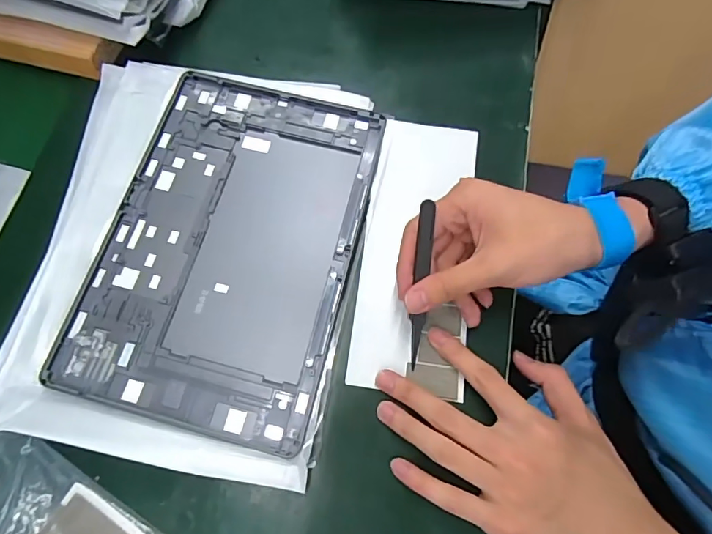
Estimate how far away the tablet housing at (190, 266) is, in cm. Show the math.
Endpoints: (268, 88), (168, 426)
True size ≈ 24.7 cm
Size in the image = √((268 - 168)² + (426 - 88)²) = 352 px
Focal length ≈ 460 px
Distance = focal length × true size / size in the image = 460 × 24.7 / 352 = 32.3 cm
